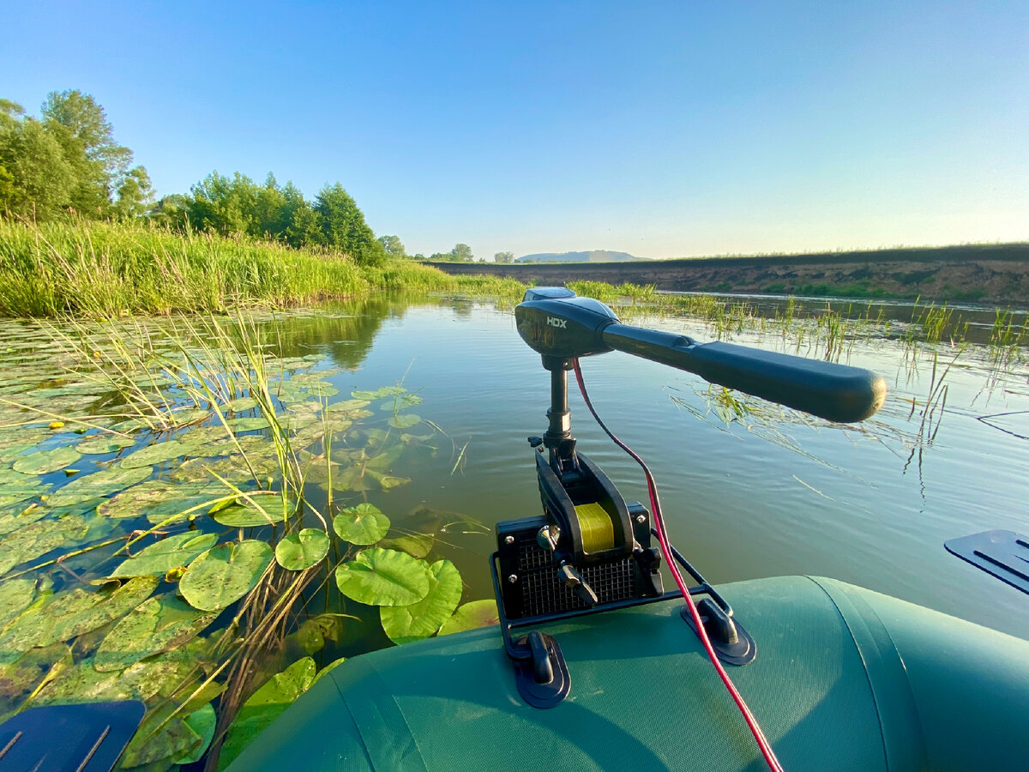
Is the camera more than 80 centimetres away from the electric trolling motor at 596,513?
No
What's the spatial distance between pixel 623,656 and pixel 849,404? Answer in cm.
The distance is about 31.4 centimetres.
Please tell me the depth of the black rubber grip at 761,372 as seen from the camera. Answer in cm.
Its depth is about 36.6 centimetres.
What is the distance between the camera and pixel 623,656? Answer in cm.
Roughly 46.6 centimetres.
